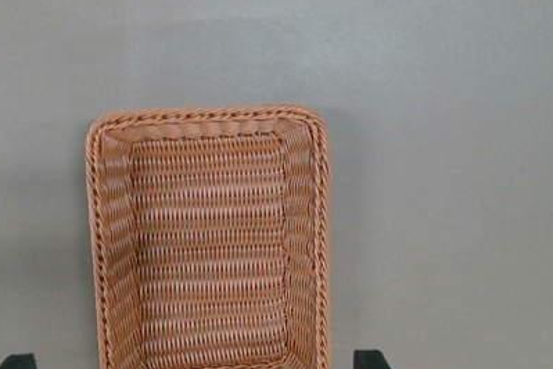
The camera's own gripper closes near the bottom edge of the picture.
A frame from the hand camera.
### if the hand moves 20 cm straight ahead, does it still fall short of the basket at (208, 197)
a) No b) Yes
b

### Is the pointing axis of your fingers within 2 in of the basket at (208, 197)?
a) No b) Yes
b

